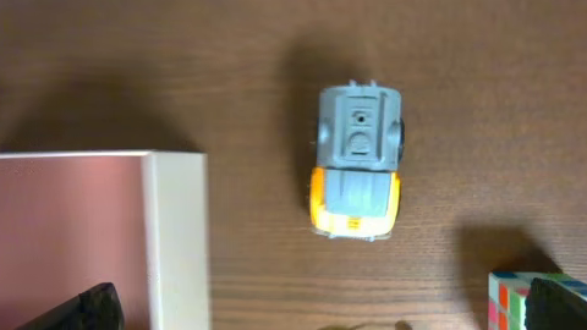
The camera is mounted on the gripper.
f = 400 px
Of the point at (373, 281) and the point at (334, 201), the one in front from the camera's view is the point at (334, 201).
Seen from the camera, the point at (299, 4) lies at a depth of 30.0 centimeters.
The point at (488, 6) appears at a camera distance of 28.4 centimeters.
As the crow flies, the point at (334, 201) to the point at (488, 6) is 18.9 centimeters.
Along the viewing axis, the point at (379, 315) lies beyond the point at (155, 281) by 7.5 centimeters.
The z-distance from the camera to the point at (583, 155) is 27.9 centimeters.
